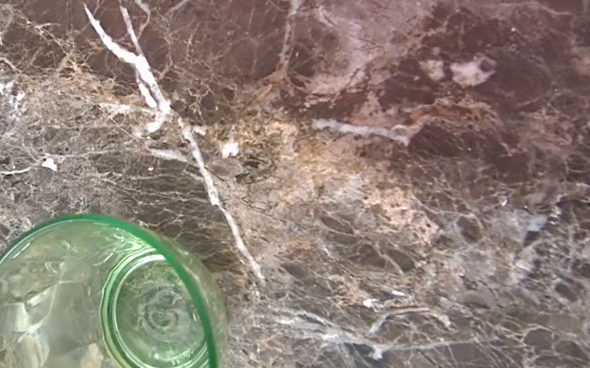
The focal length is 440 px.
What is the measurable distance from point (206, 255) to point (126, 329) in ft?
0.178

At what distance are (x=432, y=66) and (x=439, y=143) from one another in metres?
0.033

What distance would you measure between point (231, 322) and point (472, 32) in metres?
0.163

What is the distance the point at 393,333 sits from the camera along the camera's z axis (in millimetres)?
211

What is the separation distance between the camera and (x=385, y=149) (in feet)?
0.719

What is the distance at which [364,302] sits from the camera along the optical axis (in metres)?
0.212

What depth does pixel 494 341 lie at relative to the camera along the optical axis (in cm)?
21.2

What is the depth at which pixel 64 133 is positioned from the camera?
218 millimetres

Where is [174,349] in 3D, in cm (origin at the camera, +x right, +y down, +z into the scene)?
(-5.9, 7.6, 20.7)

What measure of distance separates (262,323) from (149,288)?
57 mm

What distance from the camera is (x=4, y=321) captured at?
130 millimetres

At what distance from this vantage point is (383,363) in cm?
21.0

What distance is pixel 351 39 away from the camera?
22.4cm

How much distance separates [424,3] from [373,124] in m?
0.057

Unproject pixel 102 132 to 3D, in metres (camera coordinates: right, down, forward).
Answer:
(-0.103, -0.026, 0.218)

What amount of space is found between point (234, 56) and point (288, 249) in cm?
9.3

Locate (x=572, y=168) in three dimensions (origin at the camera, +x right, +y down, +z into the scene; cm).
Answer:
(10.6, -0.6, 21.9)

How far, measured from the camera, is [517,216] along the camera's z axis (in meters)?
0.217
